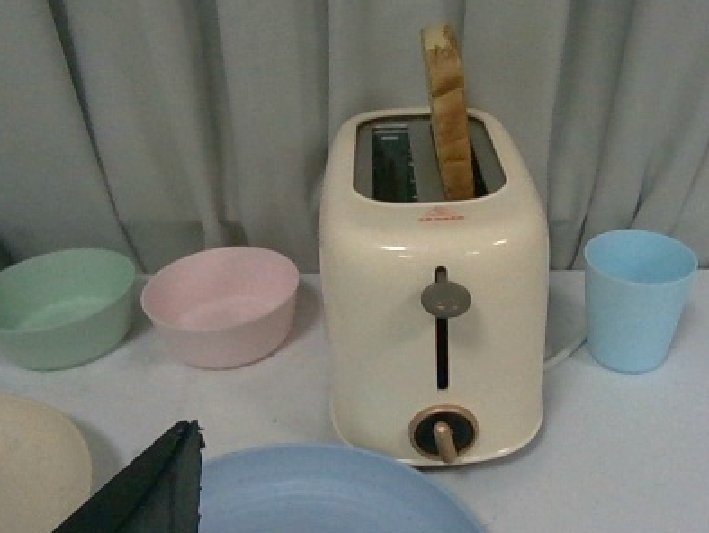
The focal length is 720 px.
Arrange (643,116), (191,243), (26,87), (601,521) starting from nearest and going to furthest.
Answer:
(601,521), (643,116), (26,87), (191,243)

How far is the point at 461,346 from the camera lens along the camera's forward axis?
376 millimetres

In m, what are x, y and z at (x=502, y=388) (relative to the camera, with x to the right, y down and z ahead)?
(0.083, 0.068, 0.394)

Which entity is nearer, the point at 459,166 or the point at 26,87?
the point at 459,166

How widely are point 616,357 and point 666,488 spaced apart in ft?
0.353

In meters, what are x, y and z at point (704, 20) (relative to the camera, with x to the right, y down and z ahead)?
(0.237, -0.167, 0.466)

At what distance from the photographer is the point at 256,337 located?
0.520 m

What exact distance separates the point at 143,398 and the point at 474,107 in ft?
1.033

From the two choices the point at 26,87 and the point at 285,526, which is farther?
the point at 26,87

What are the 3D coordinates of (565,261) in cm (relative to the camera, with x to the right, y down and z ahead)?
(18.2, -0.4, 60.6)

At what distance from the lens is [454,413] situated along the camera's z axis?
393 millimetres

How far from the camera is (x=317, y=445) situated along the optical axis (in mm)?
423

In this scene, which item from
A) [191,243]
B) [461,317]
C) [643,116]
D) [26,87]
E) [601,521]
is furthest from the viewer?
[191,243]

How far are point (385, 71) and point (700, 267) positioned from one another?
1.069ft

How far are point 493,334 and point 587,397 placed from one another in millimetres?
147

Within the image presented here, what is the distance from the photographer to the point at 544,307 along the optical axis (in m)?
0.392

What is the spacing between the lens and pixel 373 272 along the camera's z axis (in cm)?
36.2

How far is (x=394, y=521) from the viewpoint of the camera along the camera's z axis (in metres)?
0.396

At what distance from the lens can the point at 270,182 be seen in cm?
56.9

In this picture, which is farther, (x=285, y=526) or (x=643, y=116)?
(x=643, y=116)

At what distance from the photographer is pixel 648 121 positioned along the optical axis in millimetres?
513

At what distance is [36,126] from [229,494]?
0.327 metres

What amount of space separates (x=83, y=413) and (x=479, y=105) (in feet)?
1.155
